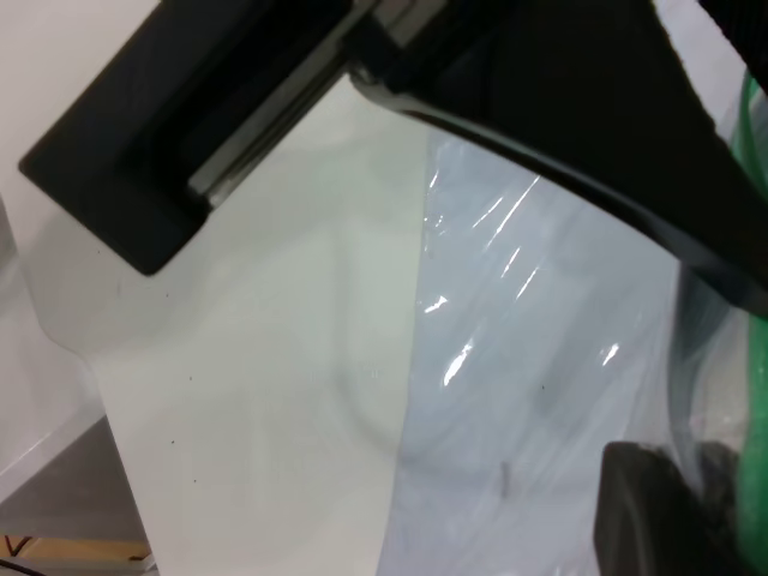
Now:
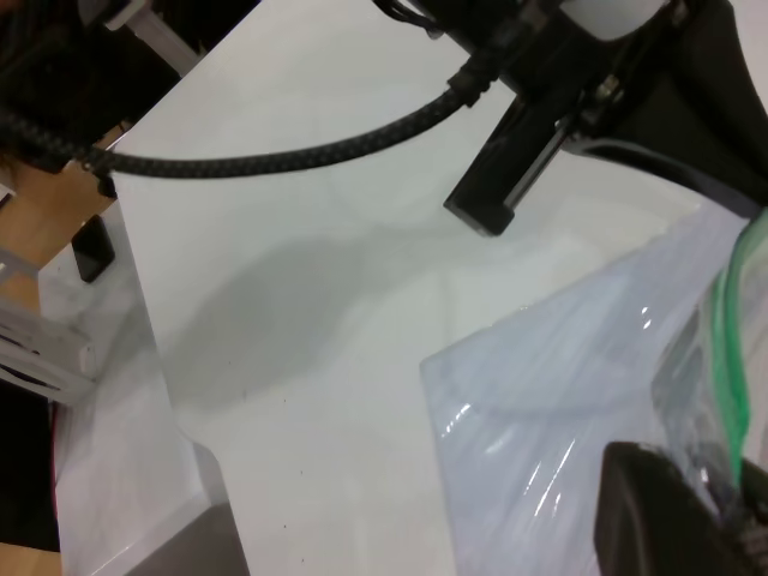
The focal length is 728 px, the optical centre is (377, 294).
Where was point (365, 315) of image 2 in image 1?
[262, 190]
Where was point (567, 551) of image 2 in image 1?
[504, 460]
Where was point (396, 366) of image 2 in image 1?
[301, 251]
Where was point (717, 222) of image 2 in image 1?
[686, 61]
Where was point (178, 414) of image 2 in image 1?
[43, 315]
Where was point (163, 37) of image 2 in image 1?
out of view
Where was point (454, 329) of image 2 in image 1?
[369, 204]
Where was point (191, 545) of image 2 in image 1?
[93, 451]
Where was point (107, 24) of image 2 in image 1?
out of view
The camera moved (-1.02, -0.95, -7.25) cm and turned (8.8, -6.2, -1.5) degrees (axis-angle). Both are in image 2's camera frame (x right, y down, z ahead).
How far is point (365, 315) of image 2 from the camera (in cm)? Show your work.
In image 1: (262, 190)
Lens distortion: small
Corrected for the turn = (262, 190) rotated by (-8.8, 6.2, 1.5) degrees = (344, 301)
Parallax in x = 344 − 365 = -21 px
Pixels from centre = 344 − 377 = -33 px
Depth = (focal length × move right − pixels from centre × move ahead) ÷ parallax = (728 × (-1.02) − (-33) × (-7.25)) ÷ (-21) = (-742.56 − 239.25) ÷ (-21) = -981.81 ÷ (-21) = 46.8 cm
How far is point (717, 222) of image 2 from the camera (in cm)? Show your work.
In image 1: (686, 61)
Lens distortion: small
Corrected for the turn = (686, 61) rotated by (-8.8, 6.2, 1.5) degrees = (775, 180)
Parallax in x = 775 − 717 = 58 px
Pixels from centre = 775 − 377 = 398 px
Depth = (focal length × move right − pixels from centre × move ahead) ÷ parallax = (728 × (-1.02) − 398 × (-7.25)) ÷ 58 = (-742.56 − (-2885.5)) ÷ 58 = 2142.94 ÷ 58 = 36.9 cm
